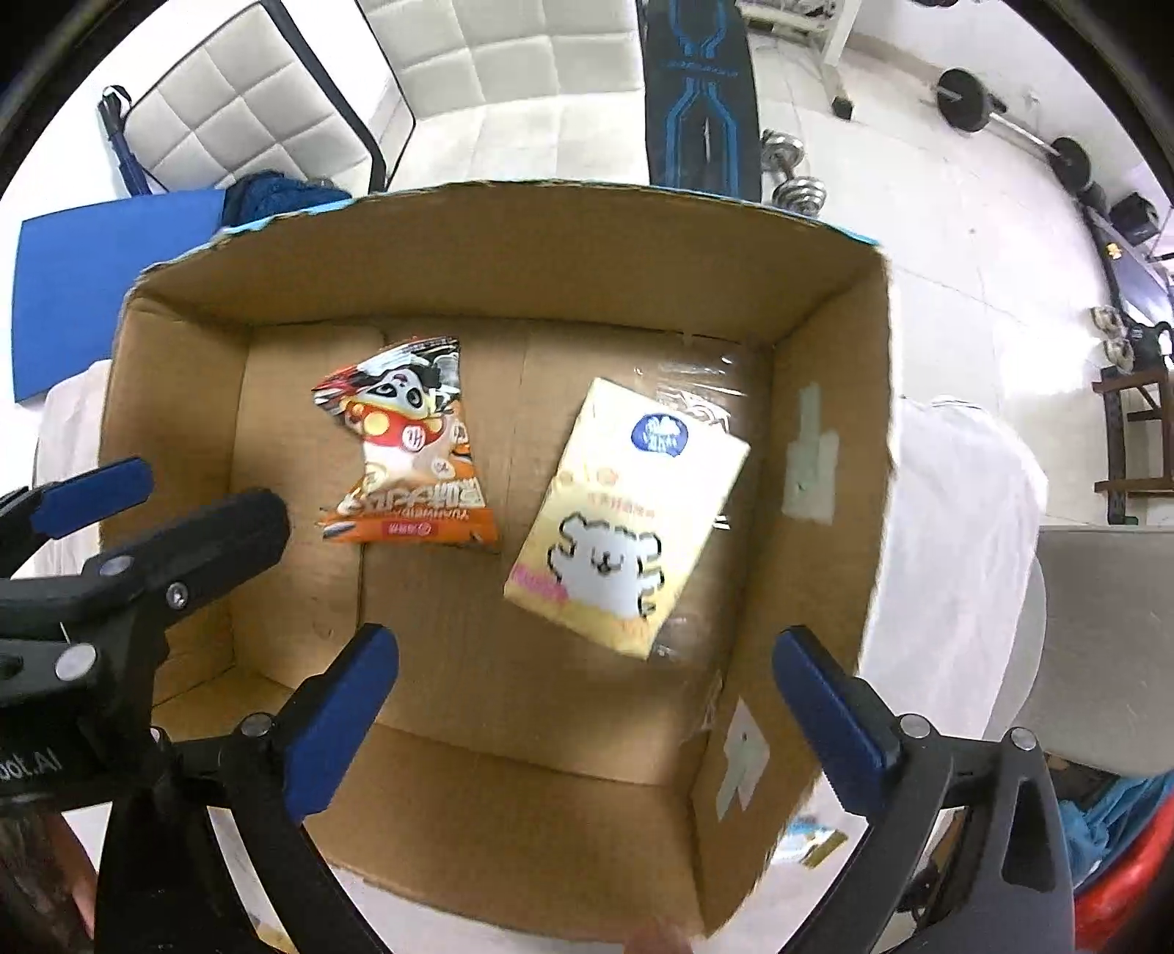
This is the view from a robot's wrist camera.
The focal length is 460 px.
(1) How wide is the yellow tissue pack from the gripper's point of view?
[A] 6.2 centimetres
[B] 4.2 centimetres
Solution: [A]
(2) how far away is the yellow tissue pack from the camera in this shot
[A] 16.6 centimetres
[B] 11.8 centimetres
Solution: [A]
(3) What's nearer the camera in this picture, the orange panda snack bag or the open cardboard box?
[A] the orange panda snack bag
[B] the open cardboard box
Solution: [B]
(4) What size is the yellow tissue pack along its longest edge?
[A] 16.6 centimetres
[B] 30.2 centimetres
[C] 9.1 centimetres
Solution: [C]
